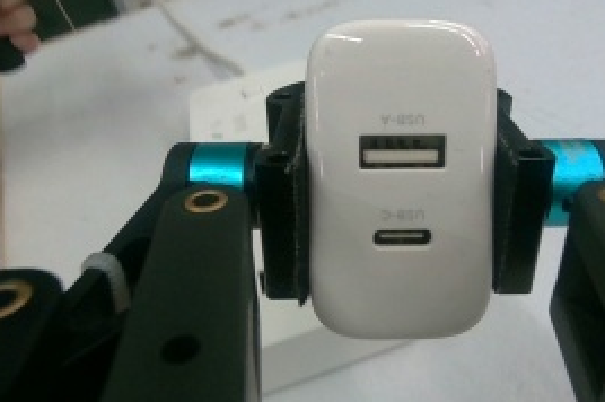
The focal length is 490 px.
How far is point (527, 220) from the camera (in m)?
0.087
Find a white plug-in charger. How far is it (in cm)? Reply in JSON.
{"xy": [400, 75], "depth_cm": 8.7}
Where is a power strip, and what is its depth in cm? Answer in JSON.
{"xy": [303, 351], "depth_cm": 18.1}
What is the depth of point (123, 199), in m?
0.304
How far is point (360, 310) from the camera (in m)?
0.092
